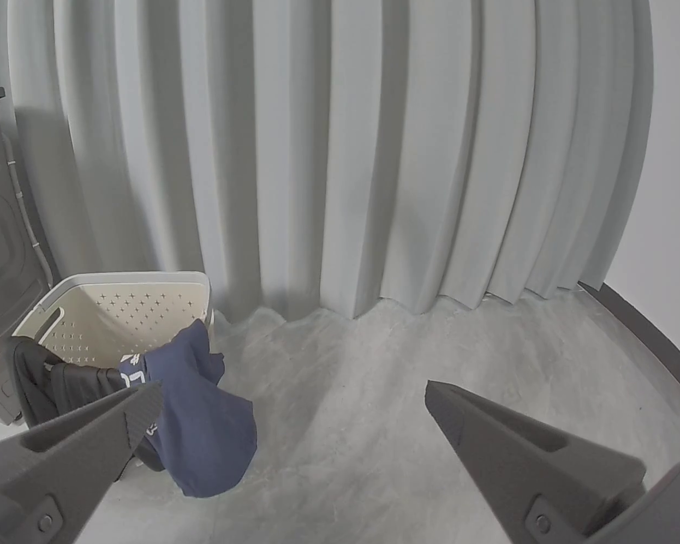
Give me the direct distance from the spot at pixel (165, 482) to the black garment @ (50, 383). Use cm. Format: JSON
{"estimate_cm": 33.0}
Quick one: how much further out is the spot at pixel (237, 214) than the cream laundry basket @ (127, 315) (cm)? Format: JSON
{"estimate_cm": 17.7}
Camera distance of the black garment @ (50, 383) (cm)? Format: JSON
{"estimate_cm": 30.2}
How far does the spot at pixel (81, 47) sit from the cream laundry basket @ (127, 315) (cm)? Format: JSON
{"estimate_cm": 73.0}
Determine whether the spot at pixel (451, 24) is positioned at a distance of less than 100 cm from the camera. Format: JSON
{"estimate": true}
